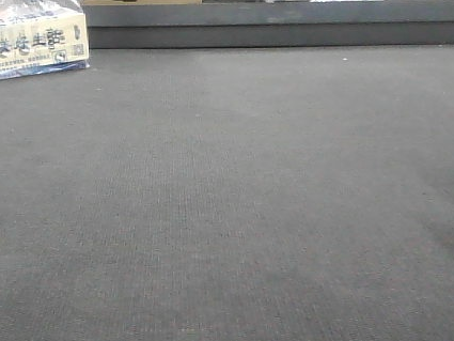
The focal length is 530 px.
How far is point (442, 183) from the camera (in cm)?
44.0
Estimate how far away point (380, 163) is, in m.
0.489
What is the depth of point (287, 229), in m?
0.377
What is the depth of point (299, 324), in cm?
28.3
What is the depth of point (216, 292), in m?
0.310
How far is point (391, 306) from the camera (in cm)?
29.6
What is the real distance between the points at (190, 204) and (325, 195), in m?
0.112
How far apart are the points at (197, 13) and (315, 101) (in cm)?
38.5
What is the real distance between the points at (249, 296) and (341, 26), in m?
0.800
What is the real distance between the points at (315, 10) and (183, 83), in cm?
37.0
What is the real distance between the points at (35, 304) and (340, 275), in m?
0.185
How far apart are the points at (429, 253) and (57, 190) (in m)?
0.280
